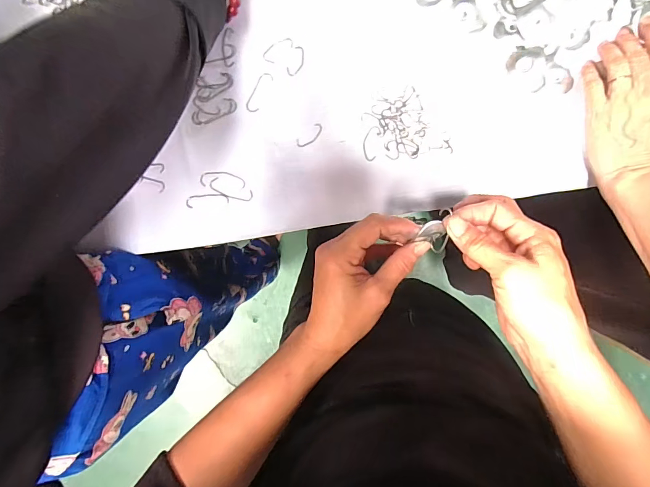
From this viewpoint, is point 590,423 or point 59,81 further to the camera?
point 590,423

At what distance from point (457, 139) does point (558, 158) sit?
0.352ft

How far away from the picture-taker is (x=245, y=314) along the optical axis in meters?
1.271

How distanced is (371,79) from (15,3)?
41.1cm

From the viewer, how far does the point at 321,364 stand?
0.937ft

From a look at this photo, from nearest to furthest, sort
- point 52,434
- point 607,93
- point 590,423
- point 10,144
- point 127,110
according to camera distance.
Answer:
point 10,144 → point 127,110 → point 590,423 → point 52,434 → point 607,93

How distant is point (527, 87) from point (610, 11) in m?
0.105

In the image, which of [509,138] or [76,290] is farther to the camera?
[509,138]

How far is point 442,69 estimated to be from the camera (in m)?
0.375

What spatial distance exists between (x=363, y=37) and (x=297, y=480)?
16.00 inches

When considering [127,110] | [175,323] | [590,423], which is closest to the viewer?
[127,110]

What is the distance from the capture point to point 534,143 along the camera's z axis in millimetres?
374

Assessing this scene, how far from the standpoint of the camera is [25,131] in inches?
5.49

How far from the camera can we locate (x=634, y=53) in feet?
1.074

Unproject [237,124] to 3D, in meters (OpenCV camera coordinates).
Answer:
(-0.095, -0.131, 0.399)

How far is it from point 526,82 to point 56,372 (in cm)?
49.0

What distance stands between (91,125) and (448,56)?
34.4 centimetres

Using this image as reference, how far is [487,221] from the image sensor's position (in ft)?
0.882

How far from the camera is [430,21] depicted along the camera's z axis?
1.196ft

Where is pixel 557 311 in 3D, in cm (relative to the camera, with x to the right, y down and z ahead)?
(14.5, 4.2, 22.7)

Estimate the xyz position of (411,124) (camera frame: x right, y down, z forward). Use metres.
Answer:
(0.092, -0.127, 0.381)

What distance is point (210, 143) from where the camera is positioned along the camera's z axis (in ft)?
1.328
